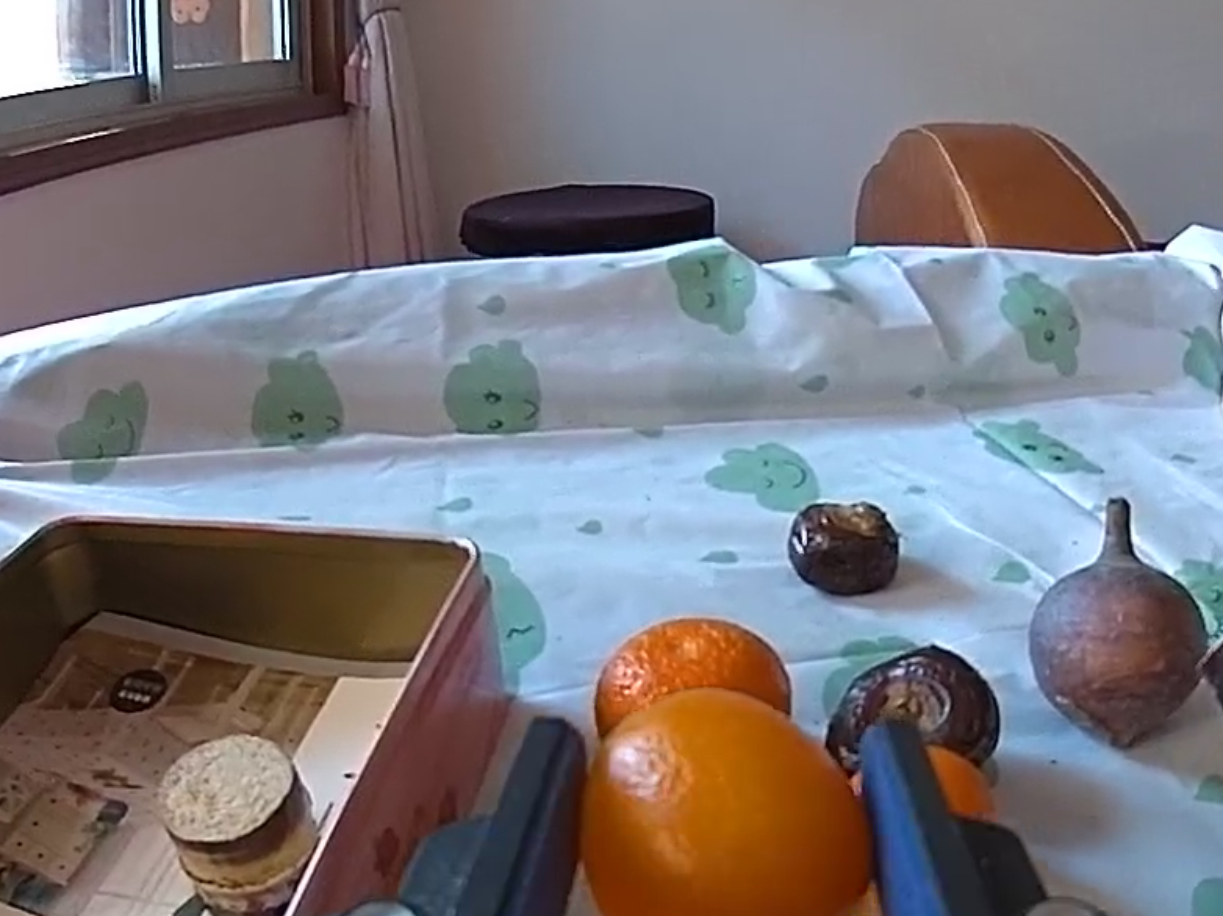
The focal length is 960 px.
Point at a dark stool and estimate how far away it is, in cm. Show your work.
Pixel: (577, 213)
Opposite edges: (459, 224), (714, 212)
Size in pixels = √((714 - 459)² + (224 - 212)²) = 255 px
True size ≈ 57.3 cm
Depth = focal length · true size / size in pixels = 960 · 57.3 / 255 = 215.7 cm
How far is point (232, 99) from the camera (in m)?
1.711
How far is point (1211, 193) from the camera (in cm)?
235.6
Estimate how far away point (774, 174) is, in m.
2.446
